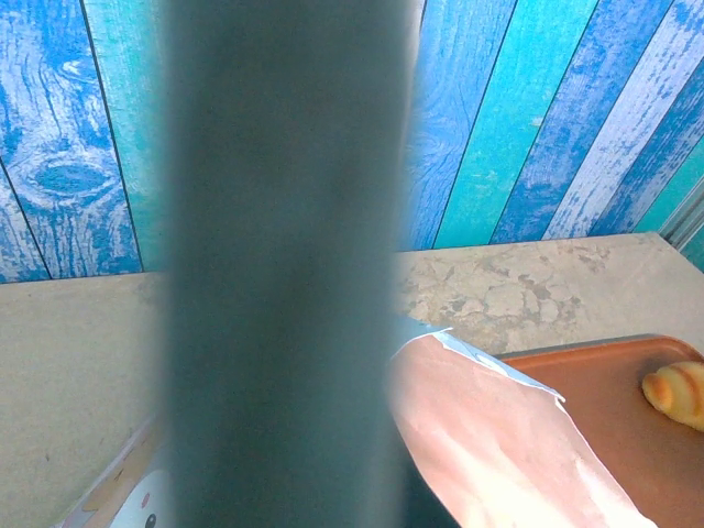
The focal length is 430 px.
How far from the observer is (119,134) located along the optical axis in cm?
39.6

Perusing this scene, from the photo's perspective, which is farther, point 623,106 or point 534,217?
point 534,217

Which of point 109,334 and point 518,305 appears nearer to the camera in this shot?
point 109,334

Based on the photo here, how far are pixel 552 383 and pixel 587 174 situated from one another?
12.48 inches

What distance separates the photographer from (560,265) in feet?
2.003

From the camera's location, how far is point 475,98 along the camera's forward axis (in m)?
0.474

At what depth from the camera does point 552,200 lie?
2.030ft

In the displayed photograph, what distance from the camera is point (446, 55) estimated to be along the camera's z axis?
432mm

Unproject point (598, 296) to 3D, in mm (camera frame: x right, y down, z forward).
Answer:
(329, 43, 573)

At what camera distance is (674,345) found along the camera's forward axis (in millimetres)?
515

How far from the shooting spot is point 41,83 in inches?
13.86

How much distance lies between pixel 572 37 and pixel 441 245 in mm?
292

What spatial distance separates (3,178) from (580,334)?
24.94 inches

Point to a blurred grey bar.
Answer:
(281, 265)

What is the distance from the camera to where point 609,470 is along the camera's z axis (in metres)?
0.393

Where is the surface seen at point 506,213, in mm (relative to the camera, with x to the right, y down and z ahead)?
(218, -72, 612)

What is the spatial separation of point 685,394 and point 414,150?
380 millimetres

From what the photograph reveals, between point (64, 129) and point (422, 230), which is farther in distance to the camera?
point (422, 230)
